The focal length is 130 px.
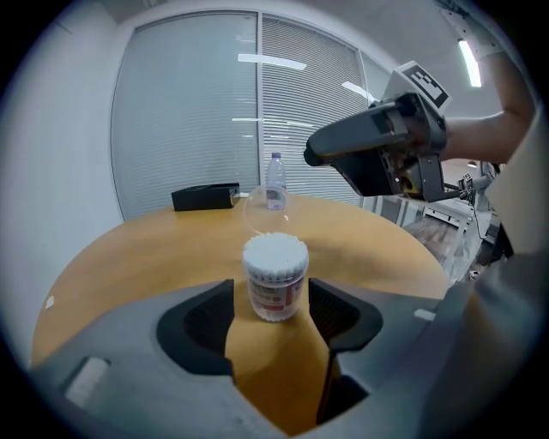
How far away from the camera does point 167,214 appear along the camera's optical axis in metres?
0.439

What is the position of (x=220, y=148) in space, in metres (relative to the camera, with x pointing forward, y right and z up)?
(0.734, -0.340, 0.436)

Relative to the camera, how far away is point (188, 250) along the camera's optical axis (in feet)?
0.723

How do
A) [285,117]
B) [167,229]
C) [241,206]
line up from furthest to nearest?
[285,117], [241,206], [167,229]

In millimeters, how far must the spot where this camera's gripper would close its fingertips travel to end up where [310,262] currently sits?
98

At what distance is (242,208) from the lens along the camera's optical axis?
49.0cm

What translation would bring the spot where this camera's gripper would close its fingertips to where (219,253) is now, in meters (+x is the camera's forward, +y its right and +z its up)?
(0.106, -0.105, -0.012)

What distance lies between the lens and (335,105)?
830 mm

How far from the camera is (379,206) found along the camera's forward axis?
1.199m

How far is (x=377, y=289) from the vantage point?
127mm

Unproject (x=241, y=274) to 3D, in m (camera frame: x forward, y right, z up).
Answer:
(0.170, -0.045, -0.082)

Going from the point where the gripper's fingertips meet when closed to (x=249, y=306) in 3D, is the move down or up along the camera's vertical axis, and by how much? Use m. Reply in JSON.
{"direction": "down", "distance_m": 0.046}

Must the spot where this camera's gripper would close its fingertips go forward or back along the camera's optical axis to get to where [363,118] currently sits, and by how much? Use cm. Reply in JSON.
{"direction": "back", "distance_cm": 3.2}

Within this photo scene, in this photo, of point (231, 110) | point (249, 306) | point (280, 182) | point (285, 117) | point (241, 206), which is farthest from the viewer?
point (285, 117)

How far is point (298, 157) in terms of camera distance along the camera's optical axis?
2.959 ft

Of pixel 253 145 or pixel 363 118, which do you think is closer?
pixel 363 118

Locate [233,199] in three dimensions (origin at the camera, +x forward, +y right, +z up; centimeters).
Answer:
(51.7, -16.3, 7.3)

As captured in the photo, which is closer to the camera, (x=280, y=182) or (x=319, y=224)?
(x=319, y=224)

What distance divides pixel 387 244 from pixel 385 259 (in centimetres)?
6.2

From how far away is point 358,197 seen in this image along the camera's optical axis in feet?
4.047

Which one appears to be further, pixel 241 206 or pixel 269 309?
pixel 241 206

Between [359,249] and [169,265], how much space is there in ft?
1.129

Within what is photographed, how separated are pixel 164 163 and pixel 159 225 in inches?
22.98

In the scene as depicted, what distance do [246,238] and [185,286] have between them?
0.148 m

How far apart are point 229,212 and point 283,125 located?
747 mm

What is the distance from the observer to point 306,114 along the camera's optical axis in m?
0.801

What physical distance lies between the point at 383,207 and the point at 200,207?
165.9cm
